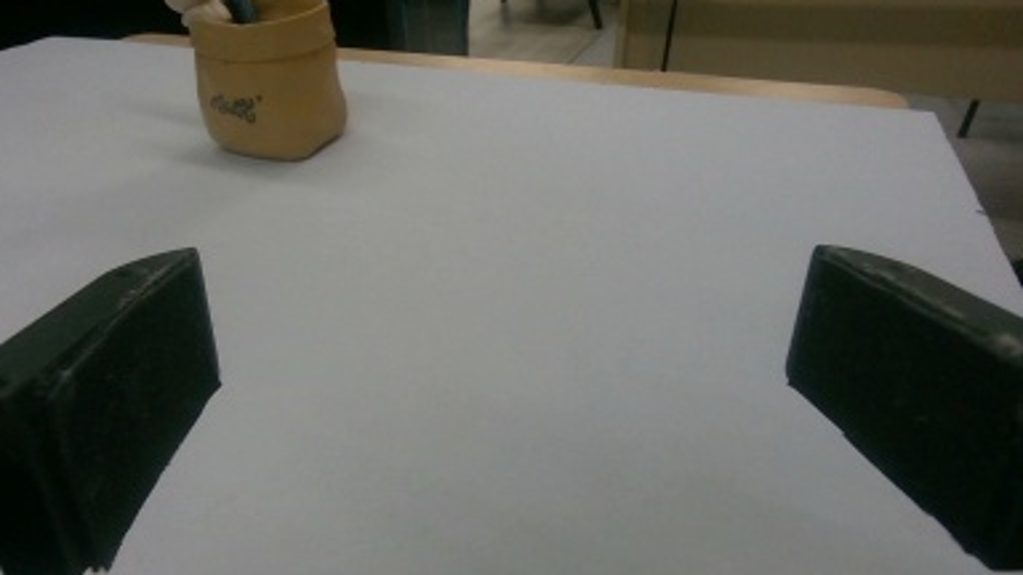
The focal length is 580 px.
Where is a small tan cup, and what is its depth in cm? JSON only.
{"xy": [270, 91], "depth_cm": 31.3}
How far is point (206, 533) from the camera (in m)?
0.155
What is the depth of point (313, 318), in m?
0.224
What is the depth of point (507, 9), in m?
3.735
